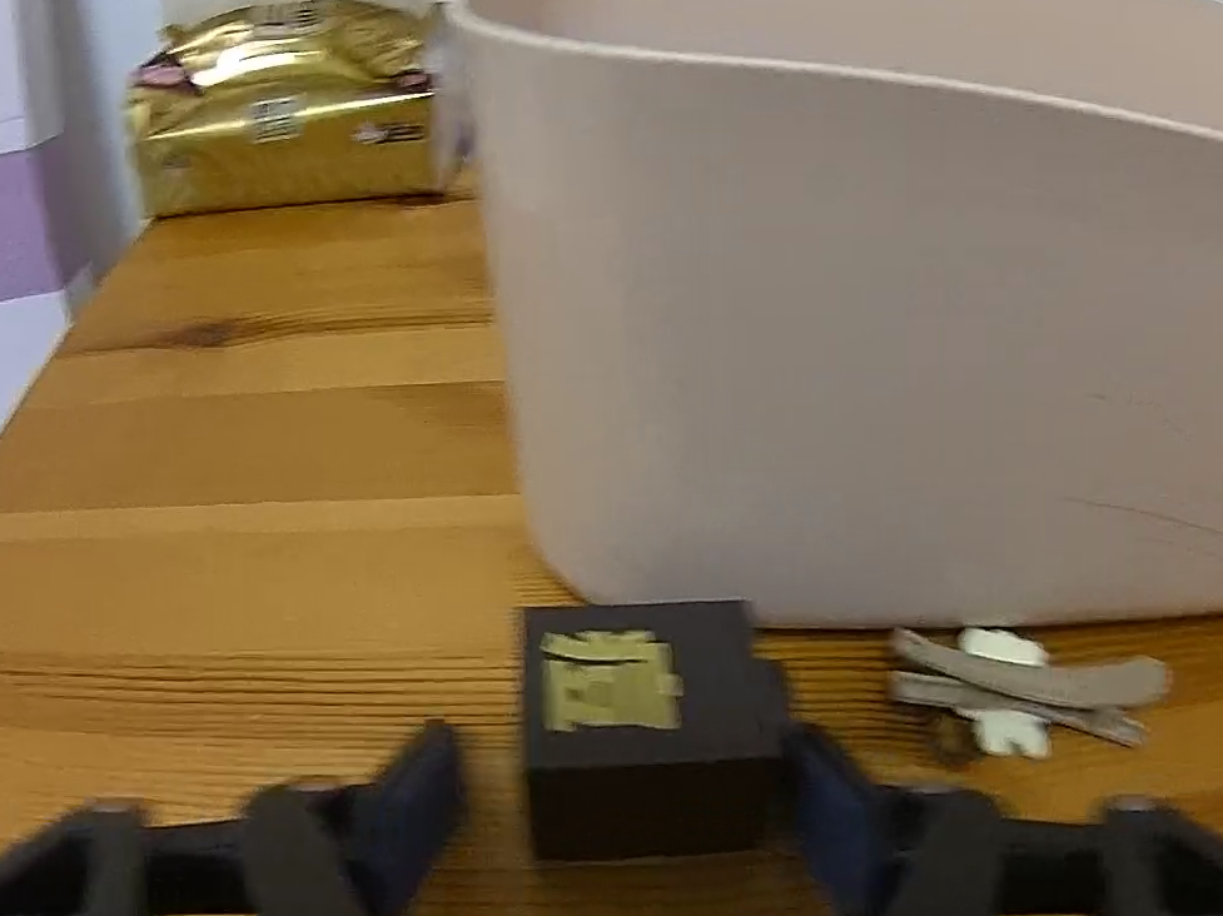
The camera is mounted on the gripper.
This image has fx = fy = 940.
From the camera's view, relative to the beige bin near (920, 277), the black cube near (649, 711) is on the left.
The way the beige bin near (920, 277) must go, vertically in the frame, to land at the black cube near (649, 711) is down.
